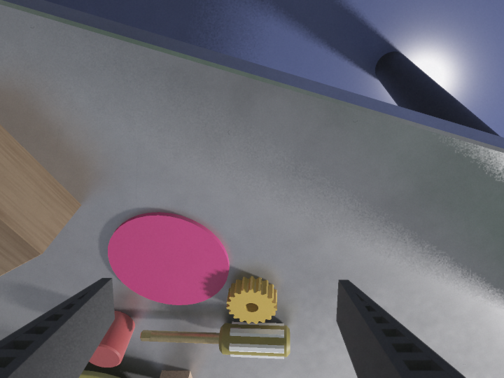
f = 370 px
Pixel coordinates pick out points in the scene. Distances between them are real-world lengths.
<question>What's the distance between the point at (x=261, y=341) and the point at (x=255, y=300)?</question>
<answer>4.4 cm</answer>
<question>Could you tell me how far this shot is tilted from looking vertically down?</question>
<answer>33°</answer>
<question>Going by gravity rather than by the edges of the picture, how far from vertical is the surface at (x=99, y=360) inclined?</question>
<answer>90°</answer>
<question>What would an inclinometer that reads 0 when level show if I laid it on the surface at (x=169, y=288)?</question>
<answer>0°</answer>
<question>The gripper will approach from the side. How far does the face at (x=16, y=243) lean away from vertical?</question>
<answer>90°</answer>
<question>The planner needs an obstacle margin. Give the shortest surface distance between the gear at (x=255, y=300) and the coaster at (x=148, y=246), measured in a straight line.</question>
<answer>0.6 cm</answer>
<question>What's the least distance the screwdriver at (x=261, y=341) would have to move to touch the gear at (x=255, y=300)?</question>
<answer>0.9 cm</answer>
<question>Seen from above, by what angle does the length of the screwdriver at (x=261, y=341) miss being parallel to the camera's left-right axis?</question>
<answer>2°</answer>
